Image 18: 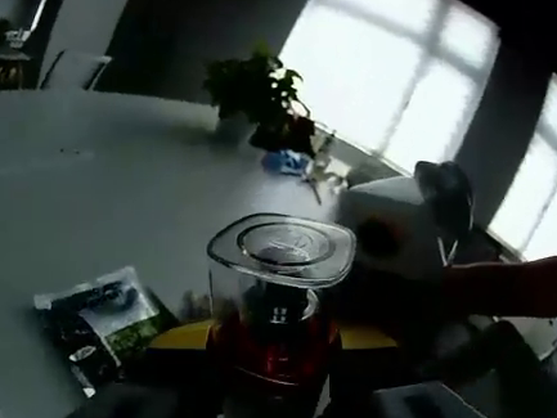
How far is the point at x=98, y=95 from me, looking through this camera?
0.79 m

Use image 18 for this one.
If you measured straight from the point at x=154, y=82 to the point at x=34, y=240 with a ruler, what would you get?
2.67 m

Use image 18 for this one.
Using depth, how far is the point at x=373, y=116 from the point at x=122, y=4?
2.55 m

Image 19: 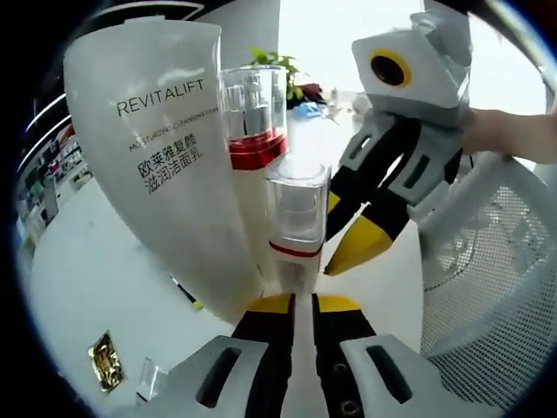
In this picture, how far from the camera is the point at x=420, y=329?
0.12 m

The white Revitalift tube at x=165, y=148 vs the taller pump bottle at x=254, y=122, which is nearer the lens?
the white Revitalift tube

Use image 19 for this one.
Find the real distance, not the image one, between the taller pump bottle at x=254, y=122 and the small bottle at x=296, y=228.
0.05 m

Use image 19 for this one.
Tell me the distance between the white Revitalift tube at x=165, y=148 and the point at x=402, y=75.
0.12 m

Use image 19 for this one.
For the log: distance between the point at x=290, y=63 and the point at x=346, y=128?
0.50 m

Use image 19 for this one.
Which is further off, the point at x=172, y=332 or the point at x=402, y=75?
the point at x=172, y=332

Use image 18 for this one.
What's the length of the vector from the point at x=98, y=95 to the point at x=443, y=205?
1.09 m

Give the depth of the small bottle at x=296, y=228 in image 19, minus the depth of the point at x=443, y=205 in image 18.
-0.04 m

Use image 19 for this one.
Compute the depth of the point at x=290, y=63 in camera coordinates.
0.69 m

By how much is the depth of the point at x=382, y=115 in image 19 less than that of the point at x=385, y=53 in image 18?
1.78 m

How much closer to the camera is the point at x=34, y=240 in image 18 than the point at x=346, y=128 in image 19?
0.39 m

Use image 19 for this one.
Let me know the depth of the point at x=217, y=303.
0.08 m

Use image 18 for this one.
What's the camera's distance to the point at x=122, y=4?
1.70 m

